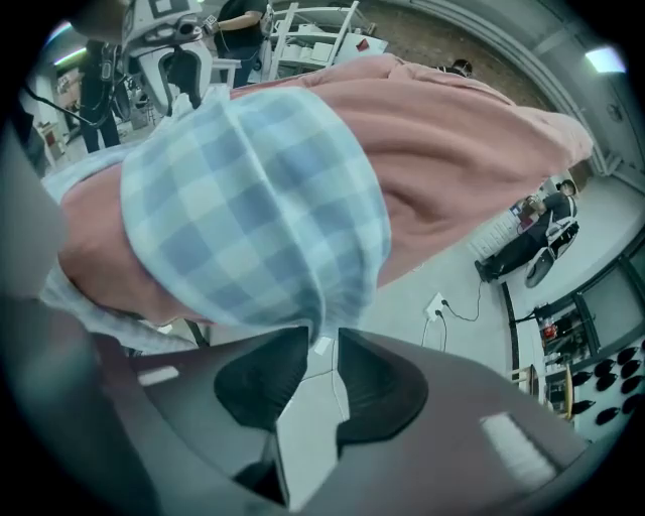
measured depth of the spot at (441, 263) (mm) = 1137
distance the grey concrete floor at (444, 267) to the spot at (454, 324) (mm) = 498
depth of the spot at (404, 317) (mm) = 736
